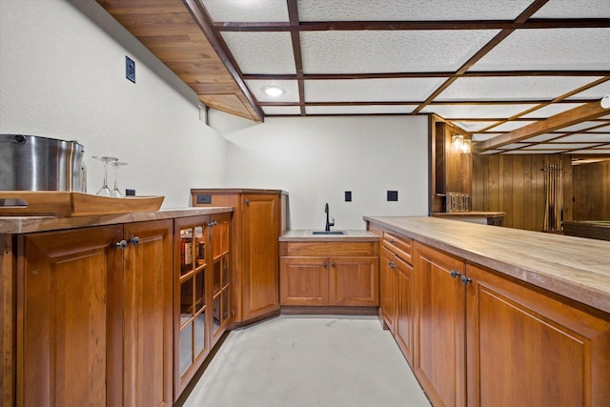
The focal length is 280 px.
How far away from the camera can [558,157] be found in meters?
6.19

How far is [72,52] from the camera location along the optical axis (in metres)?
1.22

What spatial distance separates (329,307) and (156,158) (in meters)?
1.95

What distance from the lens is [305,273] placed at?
262cm

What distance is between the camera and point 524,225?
20.6ft

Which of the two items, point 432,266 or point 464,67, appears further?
point 464,67

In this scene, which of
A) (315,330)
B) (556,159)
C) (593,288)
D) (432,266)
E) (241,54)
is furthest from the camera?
(556,159)

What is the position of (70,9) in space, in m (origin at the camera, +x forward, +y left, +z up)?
(1.20, 1.02, 0.84)

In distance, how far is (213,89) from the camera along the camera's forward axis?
7.82 ft

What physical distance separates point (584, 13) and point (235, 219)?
252 cm

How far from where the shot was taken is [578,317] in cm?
62

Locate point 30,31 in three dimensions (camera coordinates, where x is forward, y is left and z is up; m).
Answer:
(1.04, 1.03, 0.64)

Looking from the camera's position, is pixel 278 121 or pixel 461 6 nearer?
pixel 461 6

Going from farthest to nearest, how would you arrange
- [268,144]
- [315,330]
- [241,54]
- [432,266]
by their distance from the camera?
1. [268,144]
2. [315,330]
3. [241,54]
4. [432,266]

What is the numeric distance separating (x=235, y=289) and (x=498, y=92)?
2951mm

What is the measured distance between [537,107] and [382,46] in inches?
86.9

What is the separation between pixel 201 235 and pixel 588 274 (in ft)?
5.47

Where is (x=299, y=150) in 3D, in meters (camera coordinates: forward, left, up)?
(3.25, 0.06, 0.62)

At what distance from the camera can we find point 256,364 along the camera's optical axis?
1880 millimetres

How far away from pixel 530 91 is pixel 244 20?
8.56ft

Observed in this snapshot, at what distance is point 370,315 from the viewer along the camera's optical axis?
8.70 feet

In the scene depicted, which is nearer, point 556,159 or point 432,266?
point 432,266

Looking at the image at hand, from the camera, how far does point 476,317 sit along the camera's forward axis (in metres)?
1.00
